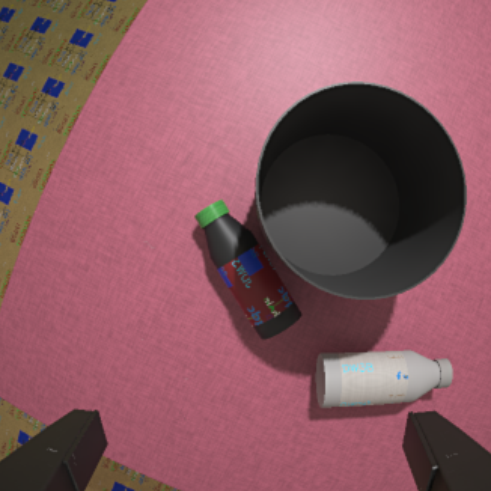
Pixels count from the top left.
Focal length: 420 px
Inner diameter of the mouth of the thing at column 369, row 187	15 cm
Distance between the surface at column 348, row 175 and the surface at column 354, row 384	20 cm
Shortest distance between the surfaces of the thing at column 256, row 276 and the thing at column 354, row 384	4 cm
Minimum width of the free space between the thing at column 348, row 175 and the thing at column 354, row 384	7 cm
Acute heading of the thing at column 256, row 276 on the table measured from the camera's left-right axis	58 degrees
